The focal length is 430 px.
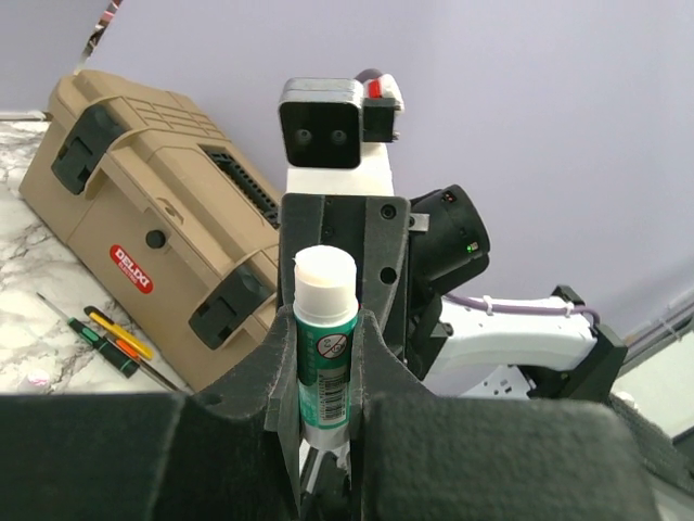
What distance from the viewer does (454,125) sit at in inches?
27.14

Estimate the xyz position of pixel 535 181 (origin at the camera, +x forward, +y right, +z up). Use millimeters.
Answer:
(698, 304, 138)

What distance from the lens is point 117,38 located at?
0.741 metres

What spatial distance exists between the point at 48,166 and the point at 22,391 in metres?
0.292

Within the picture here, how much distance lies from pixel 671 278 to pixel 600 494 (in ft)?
2.832

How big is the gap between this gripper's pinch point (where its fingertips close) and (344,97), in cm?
11.5

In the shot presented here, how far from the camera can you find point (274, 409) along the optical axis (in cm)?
7.0

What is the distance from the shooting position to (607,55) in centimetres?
62.6

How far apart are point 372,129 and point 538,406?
0.661 feet

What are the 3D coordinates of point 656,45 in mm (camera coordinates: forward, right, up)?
(611, 444, 320)

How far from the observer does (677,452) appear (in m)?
0.773

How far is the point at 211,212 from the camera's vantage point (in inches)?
20.04

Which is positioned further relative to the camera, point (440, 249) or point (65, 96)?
point (65, 96)

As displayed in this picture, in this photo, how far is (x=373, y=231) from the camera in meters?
0.204

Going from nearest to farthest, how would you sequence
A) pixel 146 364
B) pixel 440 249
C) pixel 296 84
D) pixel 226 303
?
pixel 296 84 → pixel 440 249 → pixel 226 303 → pixel 146 364

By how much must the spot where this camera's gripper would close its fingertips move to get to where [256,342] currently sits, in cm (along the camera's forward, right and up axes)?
(35.9, -10.6, -7.3)

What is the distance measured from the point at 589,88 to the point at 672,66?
0.112 meters

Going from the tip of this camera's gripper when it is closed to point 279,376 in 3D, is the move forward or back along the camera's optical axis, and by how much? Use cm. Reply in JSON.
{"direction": "back", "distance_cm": 6.1}

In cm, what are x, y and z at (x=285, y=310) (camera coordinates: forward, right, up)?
(13.9, -2.1, -1.5)

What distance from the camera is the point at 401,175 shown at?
2.381 feet

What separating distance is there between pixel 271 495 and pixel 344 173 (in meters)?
0.183

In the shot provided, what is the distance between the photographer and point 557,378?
44.8cm

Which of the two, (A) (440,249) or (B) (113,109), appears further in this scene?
(B) (113,109)

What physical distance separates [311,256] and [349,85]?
0.129m

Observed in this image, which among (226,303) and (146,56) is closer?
(226,303)

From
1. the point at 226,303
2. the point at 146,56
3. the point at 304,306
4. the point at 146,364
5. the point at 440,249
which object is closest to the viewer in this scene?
the point at 304,306

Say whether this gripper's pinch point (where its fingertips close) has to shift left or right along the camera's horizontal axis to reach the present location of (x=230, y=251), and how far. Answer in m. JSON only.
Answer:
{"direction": "left", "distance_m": 0.136}
